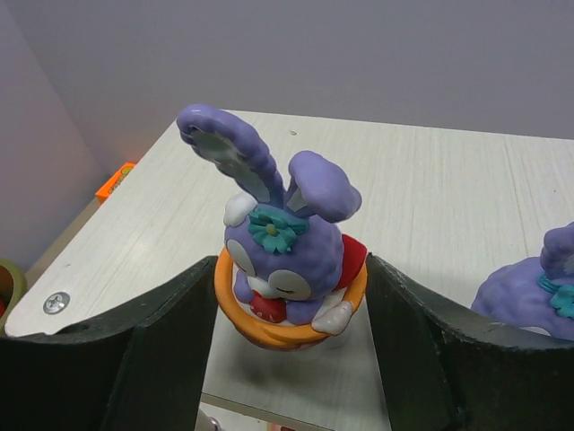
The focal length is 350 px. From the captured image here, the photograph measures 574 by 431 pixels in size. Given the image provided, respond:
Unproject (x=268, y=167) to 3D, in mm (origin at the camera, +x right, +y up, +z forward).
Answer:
(-6, 12, 77)

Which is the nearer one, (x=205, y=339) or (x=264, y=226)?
(x=264, y=226)

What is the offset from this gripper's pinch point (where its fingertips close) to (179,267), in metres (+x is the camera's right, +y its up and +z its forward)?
(-0.057, -0.005, 0.029)

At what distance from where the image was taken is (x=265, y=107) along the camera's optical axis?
0.560 metres

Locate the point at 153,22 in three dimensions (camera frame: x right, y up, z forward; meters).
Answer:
(-0.204, 0.288, 0.507)

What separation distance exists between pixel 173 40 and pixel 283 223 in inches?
21.25

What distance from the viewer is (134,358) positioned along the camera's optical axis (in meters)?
0.070

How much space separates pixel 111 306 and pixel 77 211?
712mm

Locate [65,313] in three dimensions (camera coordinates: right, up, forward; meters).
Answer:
(-0.108, -0.044, 0.165)

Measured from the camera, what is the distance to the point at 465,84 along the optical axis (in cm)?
44.6

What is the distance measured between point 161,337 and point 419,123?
497mm

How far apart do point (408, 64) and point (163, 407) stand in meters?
0.473

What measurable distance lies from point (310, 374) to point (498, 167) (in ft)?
0.543

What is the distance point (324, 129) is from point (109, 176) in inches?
28.57

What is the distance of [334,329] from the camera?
0.105 meters

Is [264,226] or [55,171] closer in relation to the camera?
[264,226]

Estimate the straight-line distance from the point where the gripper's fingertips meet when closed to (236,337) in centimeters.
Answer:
4.0

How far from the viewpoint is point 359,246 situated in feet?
0.370

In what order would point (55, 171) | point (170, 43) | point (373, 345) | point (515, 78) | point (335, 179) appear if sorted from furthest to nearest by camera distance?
point (55, 171) → point (170, 43) → point (515, 78) → point (373, 345) → point (335, 179)

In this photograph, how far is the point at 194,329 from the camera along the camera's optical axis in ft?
0.365

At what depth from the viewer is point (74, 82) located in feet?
2.083

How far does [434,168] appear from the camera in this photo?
21.4 centimetres

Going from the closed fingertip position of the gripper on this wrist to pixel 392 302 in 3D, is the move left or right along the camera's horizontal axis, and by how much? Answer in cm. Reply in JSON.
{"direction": "right", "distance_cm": 3.1}

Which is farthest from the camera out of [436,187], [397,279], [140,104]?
[140,104]

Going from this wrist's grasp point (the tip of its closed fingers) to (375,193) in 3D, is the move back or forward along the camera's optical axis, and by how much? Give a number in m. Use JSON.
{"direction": "forward", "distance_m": 0.054}

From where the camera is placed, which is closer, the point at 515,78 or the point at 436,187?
the point at 436,187

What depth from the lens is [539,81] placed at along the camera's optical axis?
1.374ft
